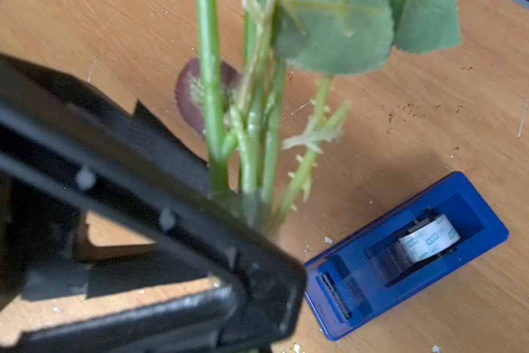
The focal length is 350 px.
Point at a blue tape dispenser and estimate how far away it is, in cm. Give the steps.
Pixel: (444, 226)
Endpoints: (311, 307), (486, 202)
Apparent span = sqrt((486 - 311)**2 + (307 - 202)**2) = 204 px
Real span ~ 15.7 cm
Distance from the camera = focal length * real span / apparent span = 350 * 15.7 / 204 = 26.9 cm
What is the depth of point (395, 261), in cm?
26.0
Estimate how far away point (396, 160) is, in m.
0.354
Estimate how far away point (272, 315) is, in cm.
7.0
